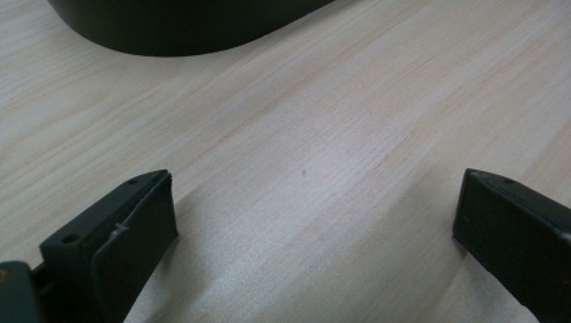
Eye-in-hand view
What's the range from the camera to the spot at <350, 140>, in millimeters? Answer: 122 millimeters
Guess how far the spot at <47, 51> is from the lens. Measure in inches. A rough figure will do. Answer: 6 inches
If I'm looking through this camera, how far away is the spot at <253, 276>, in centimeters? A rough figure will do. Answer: 10 centimeters
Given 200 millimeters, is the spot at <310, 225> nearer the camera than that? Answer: yes
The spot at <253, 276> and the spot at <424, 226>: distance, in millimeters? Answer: 64 millimeters
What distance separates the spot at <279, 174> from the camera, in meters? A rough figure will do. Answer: 0.12 meters
